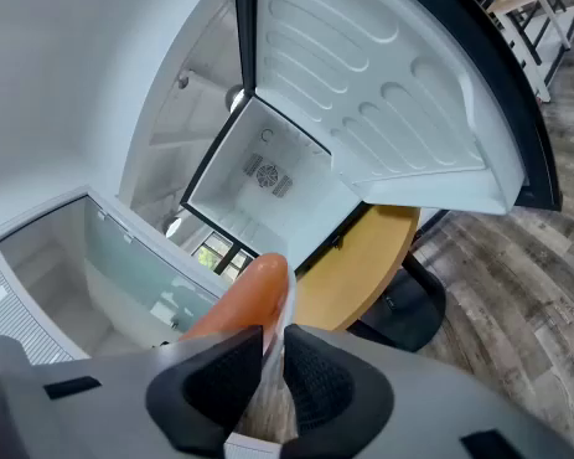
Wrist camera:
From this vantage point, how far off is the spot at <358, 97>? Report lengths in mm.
Depth: 238 millimeters.
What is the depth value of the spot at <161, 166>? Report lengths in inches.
About 124.5 inches from the camera.
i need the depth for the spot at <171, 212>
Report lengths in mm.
About 3681 millimeters from the camera.
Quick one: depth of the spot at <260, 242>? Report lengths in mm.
Its depth is about 657 millimeters.
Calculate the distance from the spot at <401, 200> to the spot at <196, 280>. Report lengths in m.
Somewhere around 1.534 meters.
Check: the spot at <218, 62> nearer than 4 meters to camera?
yes
